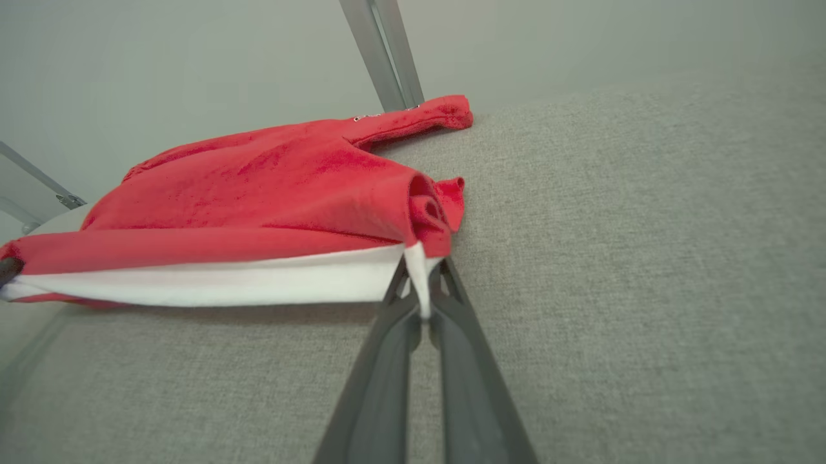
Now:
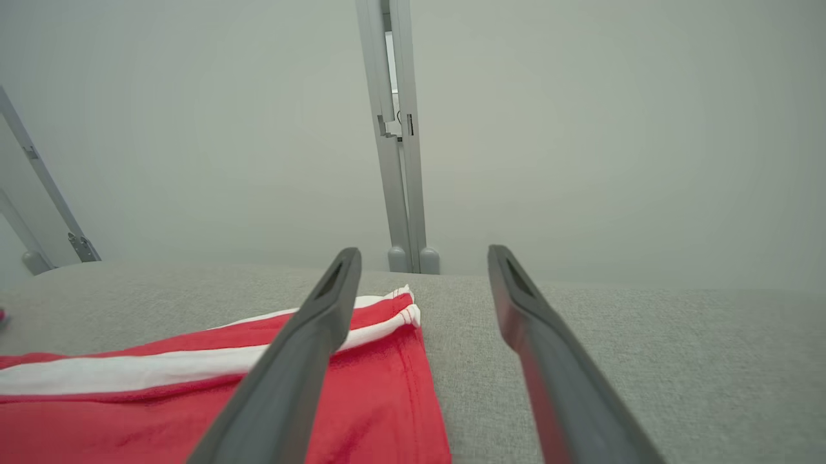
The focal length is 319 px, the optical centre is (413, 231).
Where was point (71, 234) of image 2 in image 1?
[59, 196]
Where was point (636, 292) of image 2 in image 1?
[723, 67]
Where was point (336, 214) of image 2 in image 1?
[309, 89]
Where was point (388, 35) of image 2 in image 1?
out of view
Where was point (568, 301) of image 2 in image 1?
[630, 98]
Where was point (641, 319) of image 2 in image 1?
[740, 97]
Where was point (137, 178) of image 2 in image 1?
[82, 113]
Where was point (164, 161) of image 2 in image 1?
[97, 82]
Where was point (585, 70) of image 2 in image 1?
out of view
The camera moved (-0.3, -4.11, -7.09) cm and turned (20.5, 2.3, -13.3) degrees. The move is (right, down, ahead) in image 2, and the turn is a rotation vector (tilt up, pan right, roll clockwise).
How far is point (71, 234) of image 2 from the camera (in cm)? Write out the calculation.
Same point in image 1: (59, 196)
Lens distortion: too large to triangulate
Estimated depth ≈ 89.0 cm
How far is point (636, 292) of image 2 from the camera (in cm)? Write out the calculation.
Same point in image 1: (723, 67)
Lens distortion: too large to triangulate
Estimated depth ≈ 29.9 cm
